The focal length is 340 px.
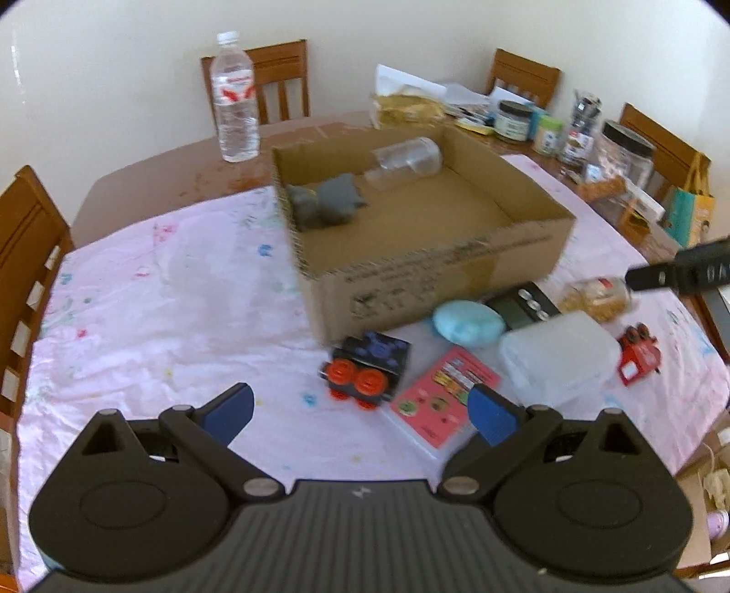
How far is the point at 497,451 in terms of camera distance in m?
0.07

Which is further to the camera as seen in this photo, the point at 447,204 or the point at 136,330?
the point at 447,204

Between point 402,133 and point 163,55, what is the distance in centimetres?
106.1

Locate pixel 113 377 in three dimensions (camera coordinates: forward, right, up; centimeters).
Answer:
(23.2, -21.5, -6.1)

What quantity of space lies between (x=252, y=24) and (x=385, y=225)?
3.689 feet

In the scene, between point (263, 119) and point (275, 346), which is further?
point (263, 119)

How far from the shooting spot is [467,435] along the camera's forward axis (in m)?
0.21

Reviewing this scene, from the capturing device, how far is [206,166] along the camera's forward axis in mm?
494

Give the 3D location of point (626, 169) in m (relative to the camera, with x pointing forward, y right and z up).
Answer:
(0.347, 0.380, 0.198)

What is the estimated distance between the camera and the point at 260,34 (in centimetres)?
89.0

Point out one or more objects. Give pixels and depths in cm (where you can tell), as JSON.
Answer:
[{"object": "cardboard box", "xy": [434, 274], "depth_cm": 24.6}, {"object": "water bottle", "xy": [234, 98]}, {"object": "pink printed cloth", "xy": [160, 292], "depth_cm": 29.7}]

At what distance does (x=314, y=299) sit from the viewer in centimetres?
22.1

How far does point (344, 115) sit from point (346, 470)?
26.59 inches

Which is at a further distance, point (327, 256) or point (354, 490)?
point (327, 256)

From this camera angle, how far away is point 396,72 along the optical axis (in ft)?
1.63

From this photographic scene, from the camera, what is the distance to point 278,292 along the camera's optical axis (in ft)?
0.99

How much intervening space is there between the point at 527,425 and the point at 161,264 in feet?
1.21

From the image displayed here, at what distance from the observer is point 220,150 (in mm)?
534
